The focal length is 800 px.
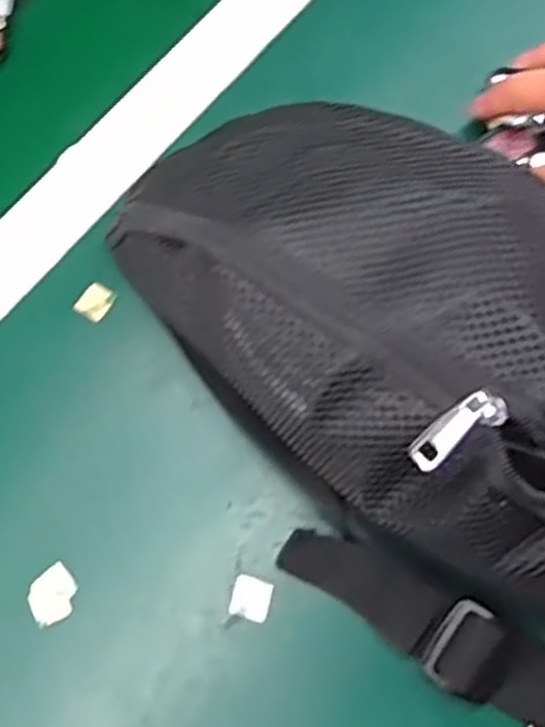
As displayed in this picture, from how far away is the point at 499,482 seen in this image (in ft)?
0.963

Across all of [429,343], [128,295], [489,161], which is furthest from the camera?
[128,295]

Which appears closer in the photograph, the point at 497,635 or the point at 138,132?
the point at 497,635

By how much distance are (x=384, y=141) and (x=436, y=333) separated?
0.313ft

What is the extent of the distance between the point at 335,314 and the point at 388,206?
54mm

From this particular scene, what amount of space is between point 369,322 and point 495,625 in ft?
0.438

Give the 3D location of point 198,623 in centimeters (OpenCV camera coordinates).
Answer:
(-3.3, 11.3, 36.7)

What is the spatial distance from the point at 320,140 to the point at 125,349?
0.140m

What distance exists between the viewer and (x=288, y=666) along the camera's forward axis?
1.194ft

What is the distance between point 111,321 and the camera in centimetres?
40.0

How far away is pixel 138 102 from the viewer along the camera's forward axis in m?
0.441

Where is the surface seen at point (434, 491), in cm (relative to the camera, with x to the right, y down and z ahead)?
(6.1, 4.8, 31.9)

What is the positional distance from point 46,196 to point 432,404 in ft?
0.790

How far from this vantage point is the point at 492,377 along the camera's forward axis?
0.300 m

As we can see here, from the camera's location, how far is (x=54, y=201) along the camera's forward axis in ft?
1.394

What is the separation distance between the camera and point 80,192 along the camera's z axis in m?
0.427

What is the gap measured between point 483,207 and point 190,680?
0.236 m

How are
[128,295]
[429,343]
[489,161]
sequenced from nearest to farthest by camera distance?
1. [429,343]
2. [489,161]
3. [128,295]

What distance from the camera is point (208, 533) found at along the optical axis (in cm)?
37.8

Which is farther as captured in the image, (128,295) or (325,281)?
(128,295)

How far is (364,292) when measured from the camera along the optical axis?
0.315 metres

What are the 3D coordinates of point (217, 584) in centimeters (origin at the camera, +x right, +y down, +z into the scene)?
(-2.5, 9.7, 37.2)

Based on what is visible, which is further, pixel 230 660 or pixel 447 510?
pixel 230 660
